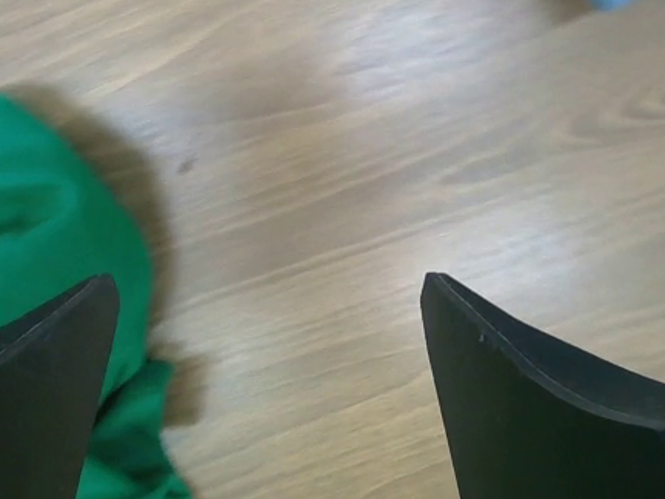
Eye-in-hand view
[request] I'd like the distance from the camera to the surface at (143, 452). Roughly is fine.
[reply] From the viewpoint of this photo, the surface at (143, 452) is 10 inches away.
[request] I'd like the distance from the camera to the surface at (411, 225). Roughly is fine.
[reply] From the viewpoint of this photo, the surface at (411, 225) is 10 inches away.
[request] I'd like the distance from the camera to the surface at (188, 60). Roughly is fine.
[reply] From the viewpoint of this photo, the surface at (188, 60) is 10 inches away.
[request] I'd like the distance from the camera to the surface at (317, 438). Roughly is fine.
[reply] From the viewpoint of this photo, the surface at (317, 438) is 11 inches away.
